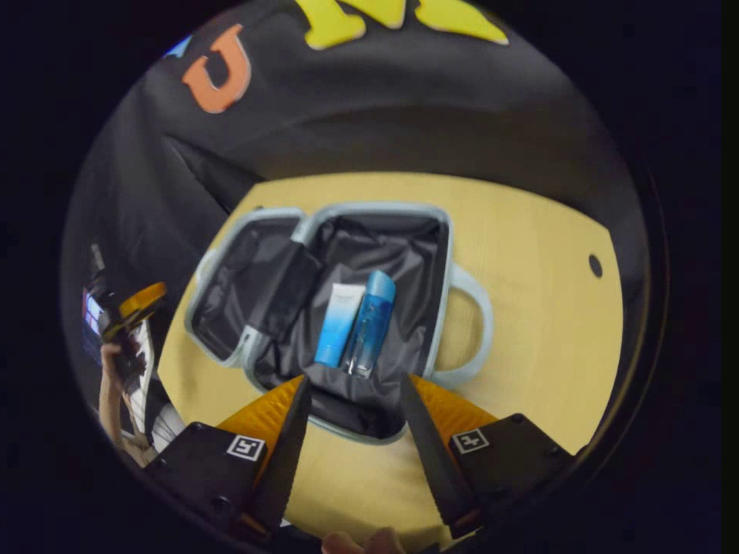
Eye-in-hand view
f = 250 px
What distance is point column 499, row 284 from the camera at?
1) 14 in
2) 9 in
1)
Say the depth of point column 515, row 317.
1) 45 in
2) 24 in
3) 13 in
3)
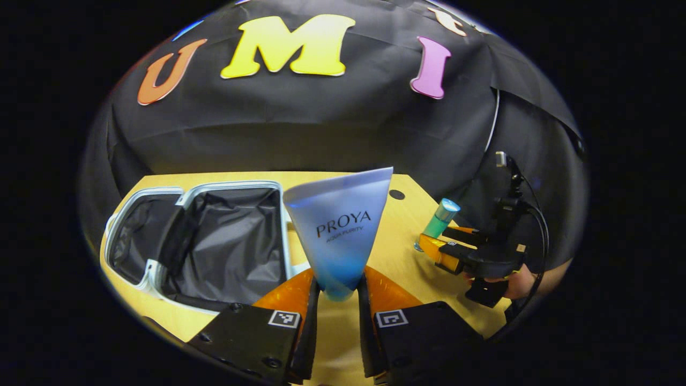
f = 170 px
What distance is point column 418, row 151 from the camera at?
1) 21 in
2) 10 in
1)
Say the depth of point column 471, row 186.
1) 15 in
2) 10 in
3) 24 in
4) 37 in
3)
